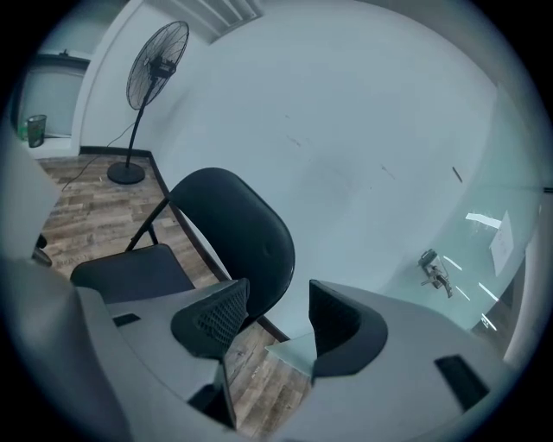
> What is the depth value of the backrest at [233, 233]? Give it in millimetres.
310 mm
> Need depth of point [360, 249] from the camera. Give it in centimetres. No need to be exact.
49 cm
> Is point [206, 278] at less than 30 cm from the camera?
no
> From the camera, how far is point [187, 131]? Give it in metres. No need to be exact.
0.83 m
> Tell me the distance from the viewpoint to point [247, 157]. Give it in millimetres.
639 mm
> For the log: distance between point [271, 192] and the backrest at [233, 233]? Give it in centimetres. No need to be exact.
35 cm
